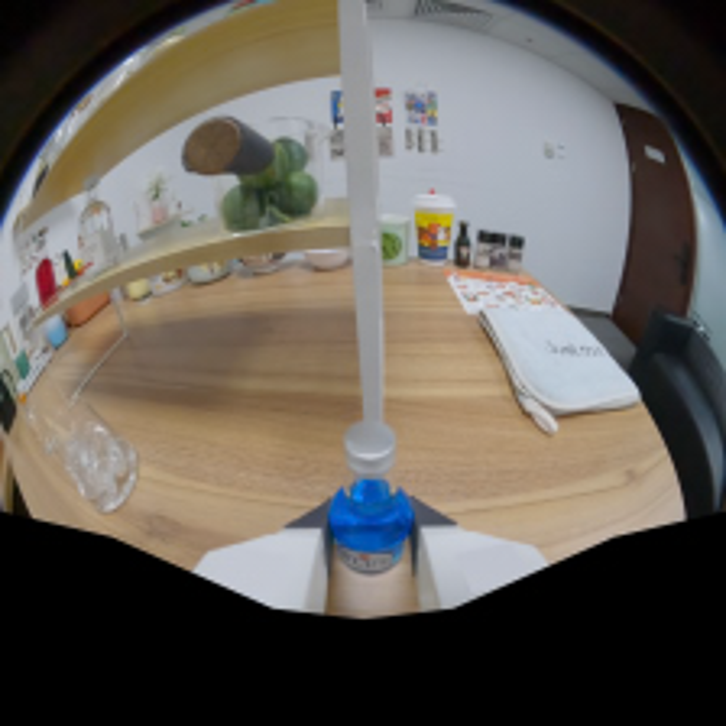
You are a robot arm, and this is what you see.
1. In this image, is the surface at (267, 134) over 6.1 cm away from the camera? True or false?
True.
